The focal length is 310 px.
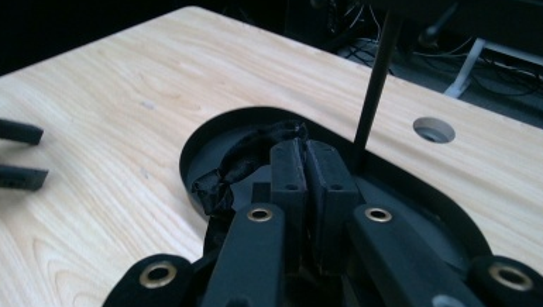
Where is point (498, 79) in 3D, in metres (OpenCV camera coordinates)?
(1.199, -0.391, 1.592)

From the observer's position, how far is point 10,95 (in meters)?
0.432

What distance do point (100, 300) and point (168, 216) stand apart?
3.32 inches

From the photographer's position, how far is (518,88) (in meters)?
1.544

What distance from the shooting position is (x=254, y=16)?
1556mm

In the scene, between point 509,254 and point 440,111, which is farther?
point 440,111

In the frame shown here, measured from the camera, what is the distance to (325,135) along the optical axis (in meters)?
0.331

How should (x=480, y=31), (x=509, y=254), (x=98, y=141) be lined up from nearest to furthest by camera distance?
1. (x=480, y=31)
2. (x=509, y=254)
3. (x=98, y=141)

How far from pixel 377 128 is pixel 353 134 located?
0.104 ft

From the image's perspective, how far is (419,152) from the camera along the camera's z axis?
34.6 centimetres

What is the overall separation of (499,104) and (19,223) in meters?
1.792

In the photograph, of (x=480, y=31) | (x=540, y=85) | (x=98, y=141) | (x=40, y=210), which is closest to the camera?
(x=480, y=31)

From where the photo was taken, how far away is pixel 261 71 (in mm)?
472

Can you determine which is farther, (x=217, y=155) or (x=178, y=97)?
(x=178, y=97)

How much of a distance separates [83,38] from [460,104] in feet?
3.800

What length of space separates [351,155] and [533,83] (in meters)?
1.840

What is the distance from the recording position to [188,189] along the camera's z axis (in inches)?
11.31

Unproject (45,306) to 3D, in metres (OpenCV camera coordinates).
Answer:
(-0.173, 0.117, 0.233)

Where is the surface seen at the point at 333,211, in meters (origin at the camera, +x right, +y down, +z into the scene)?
(0.016, 0.015, 0.078)

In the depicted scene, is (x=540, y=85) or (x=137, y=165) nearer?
(x=137, y=165)

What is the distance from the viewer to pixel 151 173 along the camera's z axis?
32.6 cm

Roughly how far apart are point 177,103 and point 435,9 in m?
0.326

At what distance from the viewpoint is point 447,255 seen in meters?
0.256
